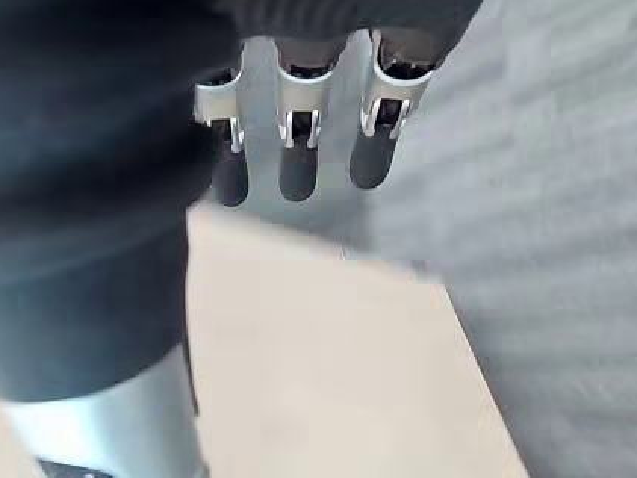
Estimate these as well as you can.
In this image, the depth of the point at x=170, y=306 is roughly 58 millimetres.
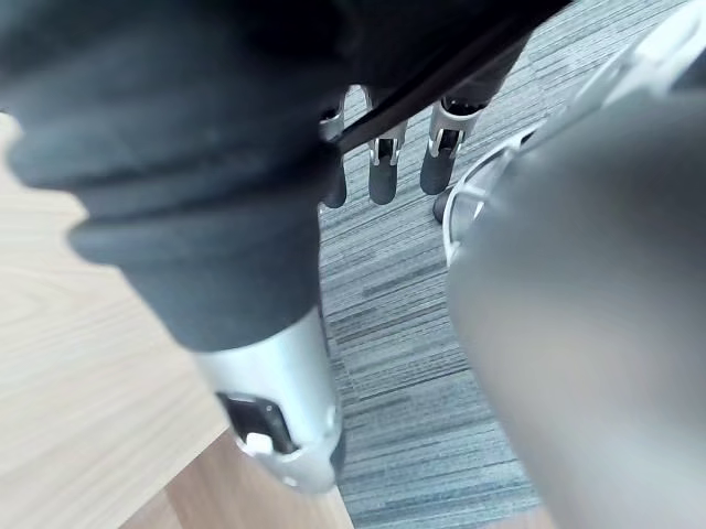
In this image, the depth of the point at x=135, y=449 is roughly 344 millimetres.
